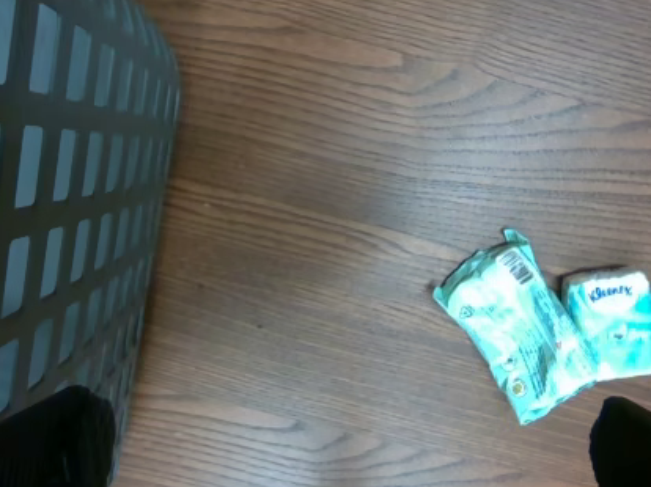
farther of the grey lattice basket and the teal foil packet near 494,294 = the teal foil packet
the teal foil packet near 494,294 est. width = 6.4 cm
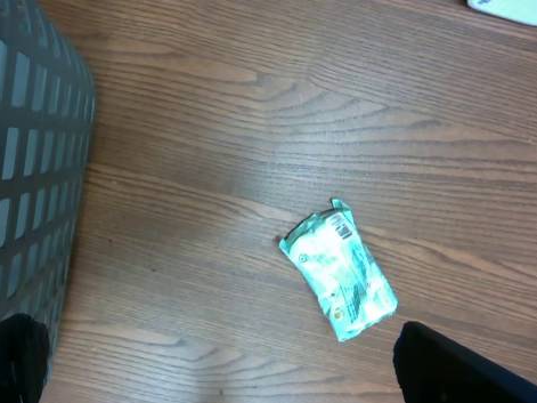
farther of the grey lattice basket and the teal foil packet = the teal foil packet
